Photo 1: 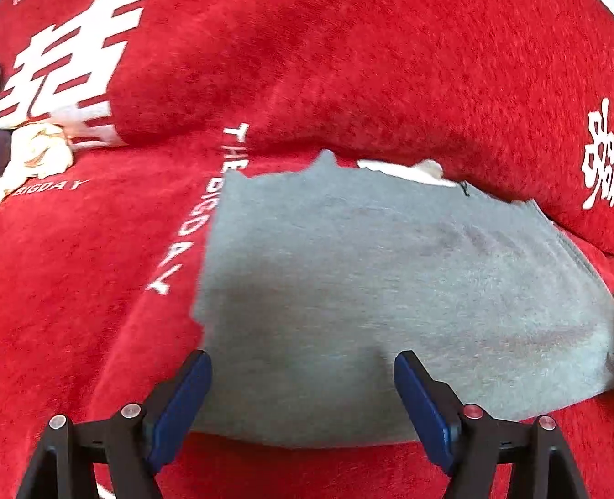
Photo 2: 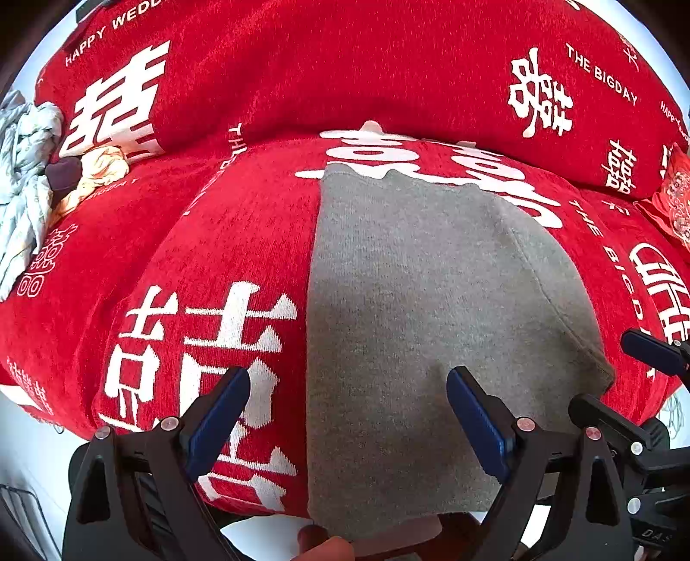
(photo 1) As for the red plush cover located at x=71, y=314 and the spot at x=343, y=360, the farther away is the red plush cover located at x=71, y=314.
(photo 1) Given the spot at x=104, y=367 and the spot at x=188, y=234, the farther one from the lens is the spot at x=188, y=234.
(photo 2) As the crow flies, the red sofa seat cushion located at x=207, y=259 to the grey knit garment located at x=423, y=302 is 197 millimetres.
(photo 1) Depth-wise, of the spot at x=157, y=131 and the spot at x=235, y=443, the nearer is the spot at x=235, y=443.
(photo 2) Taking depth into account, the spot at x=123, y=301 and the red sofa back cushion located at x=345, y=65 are 455 millimetres apart.
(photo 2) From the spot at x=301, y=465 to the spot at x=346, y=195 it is 204 millimetres.
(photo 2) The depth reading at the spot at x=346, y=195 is 210 millimetres.
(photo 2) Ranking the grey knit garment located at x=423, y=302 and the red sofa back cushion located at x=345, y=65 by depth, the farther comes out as the red sofa back cushion.
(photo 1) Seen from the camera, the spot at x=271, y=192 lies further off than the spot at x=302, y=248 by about 58 millimetres.
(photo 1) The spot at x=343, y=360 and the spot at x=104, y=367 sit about 172 millimetres from each other.
